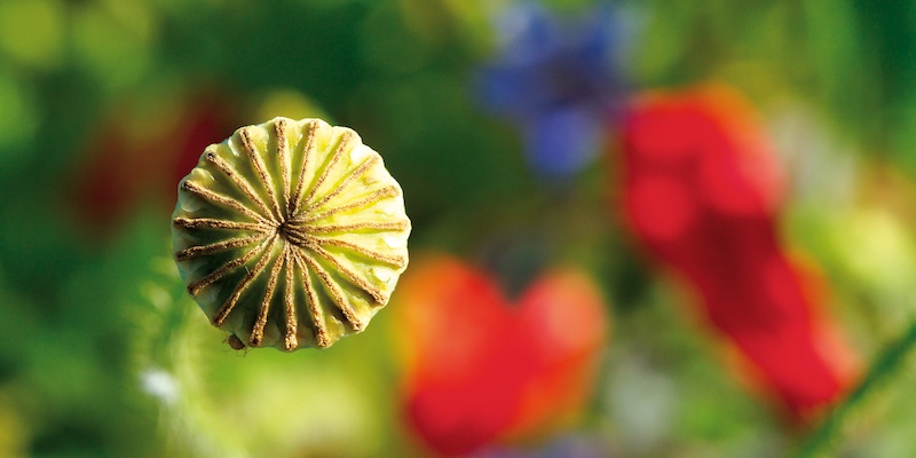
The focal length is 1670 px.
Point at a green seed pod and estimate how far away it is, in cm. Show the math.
Pixel: (291, 235)
Opposite edges: (174, 244), (410, 226)
Span in pixels = sqrt((410 - 174)**2 + (244 - 226)**2) = 237 px
Real span ~ 1.3 cm
Distance from the camera = focal length * real span / span in pixels = 1670 * 1.3 / 237 = 9.2 cm
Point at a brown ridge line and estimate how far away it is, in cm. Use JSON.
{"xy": [355, 249], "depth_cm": 9.0}
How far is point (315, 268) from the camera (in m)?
0.090
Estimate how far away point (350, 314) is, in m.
0.091
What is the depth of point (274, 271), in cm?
8.9
